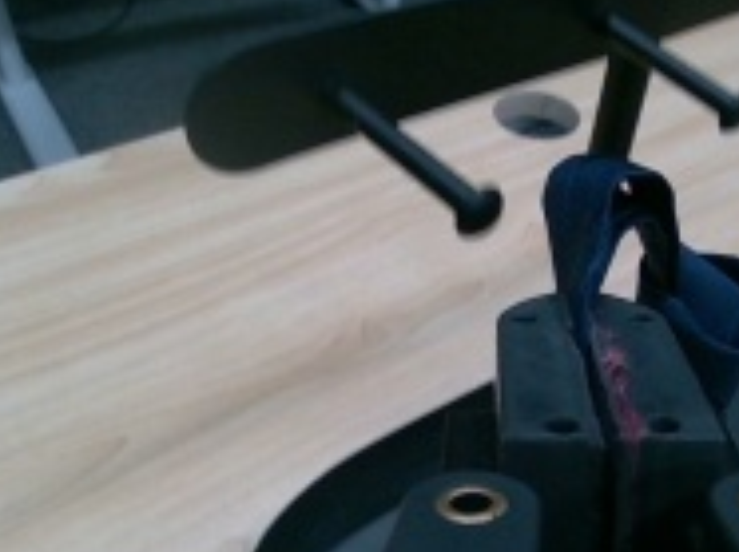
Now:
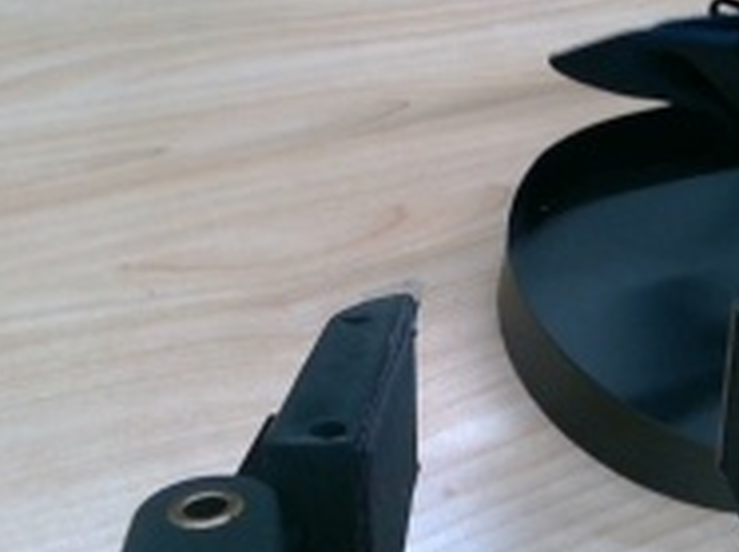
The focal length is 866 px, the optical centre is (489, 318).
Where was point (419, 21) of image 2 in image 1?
[136, 314]
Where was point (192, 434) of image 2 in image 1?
out of view
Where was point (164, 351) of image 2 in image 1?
out of view
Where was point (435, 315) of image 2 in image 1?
out of view
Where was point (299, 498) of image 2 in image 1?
on the gripper
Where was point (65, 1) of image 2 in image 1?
out of view
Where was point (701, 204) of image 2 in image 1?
hidden
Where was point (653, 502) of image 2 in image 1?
out of view
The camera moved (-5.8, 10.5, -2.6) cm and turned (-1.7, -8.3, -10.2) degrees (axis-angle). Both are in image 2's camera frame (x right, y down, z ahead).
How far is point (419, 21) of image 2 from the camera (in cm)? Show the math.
In image 1: (136, 314)
Lens distortion: small
Corrected for the turn = (136, 314) rotated by (1.7, 8.3, 10.2) degrees = (282, 240)
Disparity in y = 240 - 21 = 219 px
Pixels from centre = 240 - 318 = -78 px
Depth = (focal length * move down - pixels from centre * move ahead) / disparity = (866 * 10.5 - (-78) * (-2.6)) / 219 = (9093 - 202.8) / 219 = 8890.2 / 219 = 40.6 cm
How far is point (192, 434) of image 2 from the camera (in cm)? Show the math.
In image 1: out of view, so can't triangulate
Estimated depth ~ 24.7 cm
